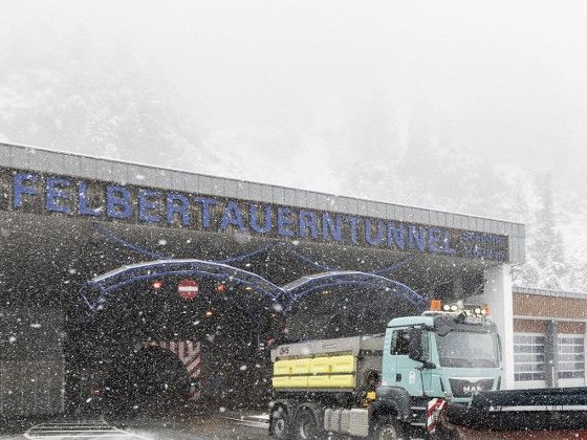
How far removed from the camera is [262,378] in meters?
34.8

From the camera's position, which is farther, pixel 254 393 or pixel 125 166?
pixel 254 393

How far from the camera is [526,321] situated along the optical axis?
116ft

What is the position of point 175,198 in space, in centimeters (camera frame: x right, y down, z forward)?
(-335, -60, 2201)

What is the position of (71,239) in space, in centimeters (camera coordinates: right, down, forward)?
(-673, 61, 2358)

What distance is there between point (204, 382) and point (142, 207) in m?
17.3

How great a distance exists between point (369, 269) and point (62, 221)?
511 inches

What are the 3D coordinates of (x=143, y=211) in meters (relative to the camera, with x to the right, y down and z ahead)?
(-4.17, -0.23, 21.51)

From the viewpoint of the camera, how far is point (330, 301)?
31.3 meters

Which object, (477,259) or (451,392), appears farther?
(477,259)

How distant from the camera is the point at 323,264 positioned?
95.4 ft

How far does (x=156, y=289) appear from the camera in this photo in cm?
3048

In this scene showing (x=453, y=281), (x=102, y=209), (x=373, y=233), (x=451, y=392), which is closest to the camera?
(x=451, y=392)

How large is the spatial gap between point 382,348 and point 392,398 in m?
1.17

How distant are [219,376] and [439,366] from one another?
25365 millimetres

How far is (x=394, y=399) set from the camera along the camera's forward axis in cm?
1331

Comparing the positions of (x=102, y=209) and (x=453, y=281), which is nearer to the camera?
(x=102, y=209)

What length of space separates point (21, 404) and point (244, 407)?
9.88 metres

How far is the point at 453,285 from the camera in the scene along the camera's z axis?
30616 mm

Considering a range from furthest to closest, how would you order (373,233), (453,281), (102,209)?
(453,281) > (373,233) > (102,209)

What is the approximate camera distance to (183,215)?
22033mm

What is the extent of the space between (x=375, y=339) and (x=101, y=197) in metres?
9.70

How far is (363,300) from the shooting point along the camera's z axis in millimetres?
30983
